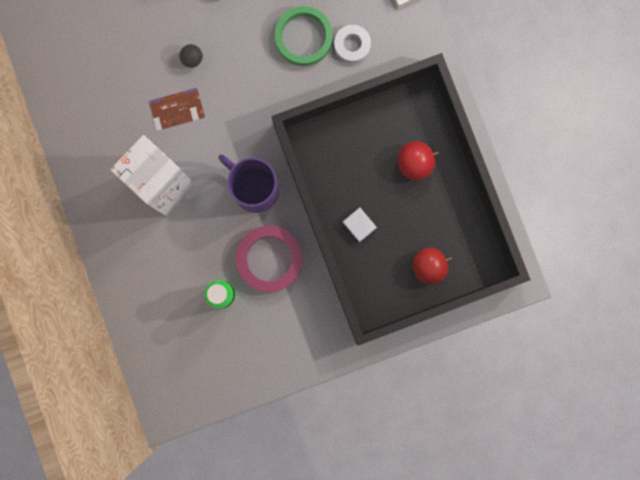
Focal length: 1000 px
Q1. Measure the straight-line distance from the ball near (x=191, y=56) to the point at (x=383, y=312). I need it in m.
A1. 0.54

Q2. Depth reading at the point at (x=181, y=49)? I need it in m.
A2. 1.69

Q3. is the bottle near (x=220, y=294) behind the point at (x=454, y=356) depth-wise
A3. No.

Q4. From the viewpoint of this shot, is the box near (x=153, y=176) under 0.62 meters away?
A4. No.

Q5. Calculate the distance from the box near (x=153, y=176) to the bottle near (x=220, y=294). I need it in m.
A5. 0.22

Q6. What's the depth of the ball near (x=191, y=56) in this frame? I need it in m.
A6. 1.68

Q7. Is the point at (x=179, y=122) further away from the camera than the point at (x=637, y=76)?
A7. No.

